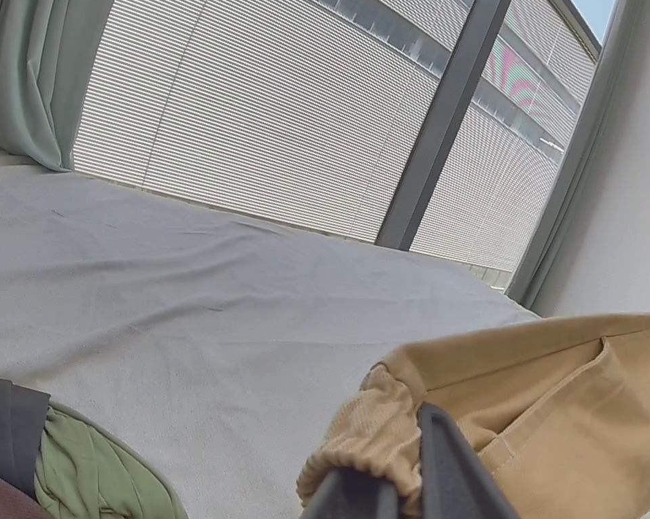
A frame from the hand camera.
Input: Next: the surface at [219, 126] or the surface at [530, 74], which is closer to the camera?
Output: surface at [219, 126]
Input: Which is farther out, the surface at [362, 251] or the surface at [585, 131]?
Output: surface at [585, 131]
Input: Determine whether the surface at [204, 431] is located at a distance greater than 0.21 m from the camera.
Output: Yes
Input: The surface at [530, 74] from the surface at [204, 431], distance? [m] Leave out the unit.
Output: 1.99
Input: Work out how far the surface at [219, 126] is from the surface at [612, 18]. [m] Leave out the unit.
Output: 2.44
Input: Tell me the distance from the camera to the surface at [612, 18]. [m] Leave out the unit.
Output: 1.44
